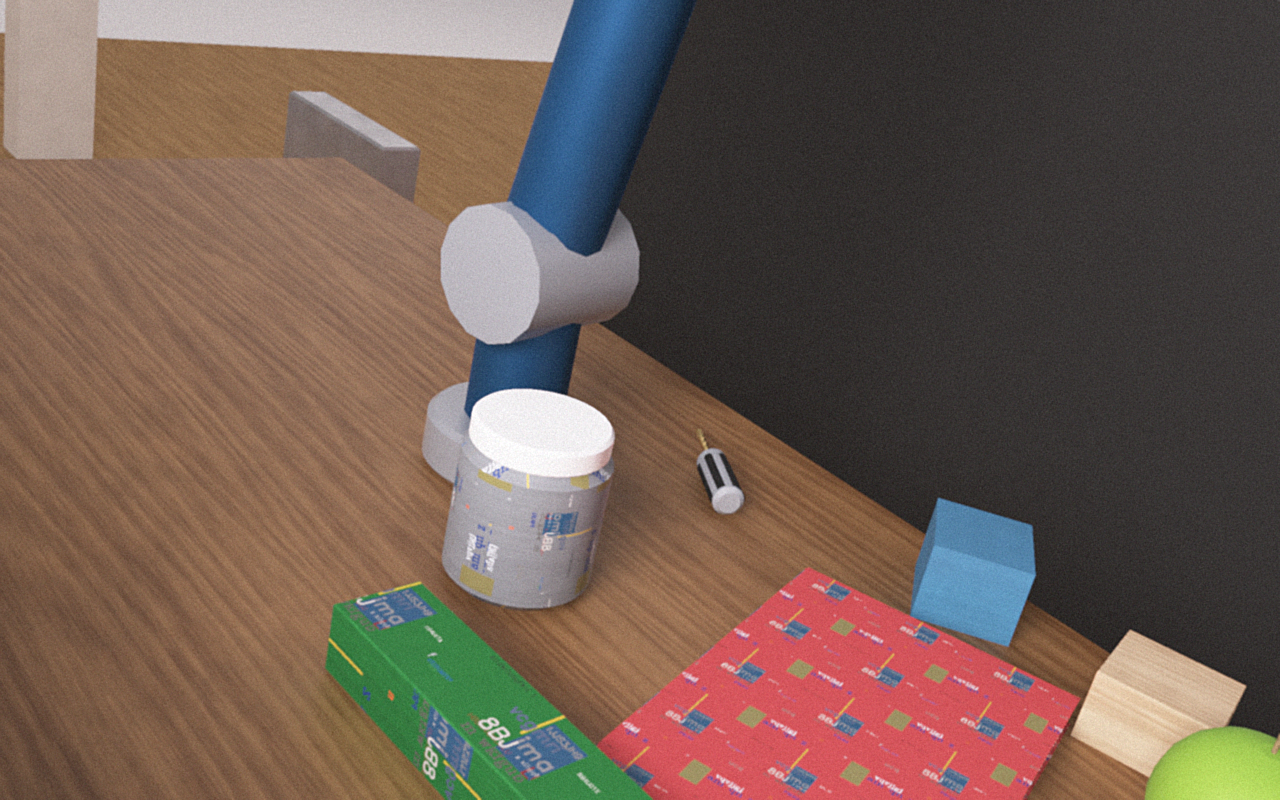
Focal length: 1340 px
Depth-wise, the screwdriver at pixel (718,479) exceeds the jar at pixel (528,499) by 0.181 meters.
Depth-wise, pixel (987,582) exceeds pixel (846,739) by 0.134 meters.
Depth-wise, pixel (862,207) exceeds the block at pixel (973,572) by 0.526 meters.
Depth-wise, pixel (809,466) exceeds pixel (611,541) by 0.154 meters.
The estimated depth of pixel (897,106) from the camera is 1.259 meters.
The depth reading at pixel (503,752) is 0.555 meters.
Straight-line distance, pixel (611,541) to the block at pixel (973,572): 0.214 meters.
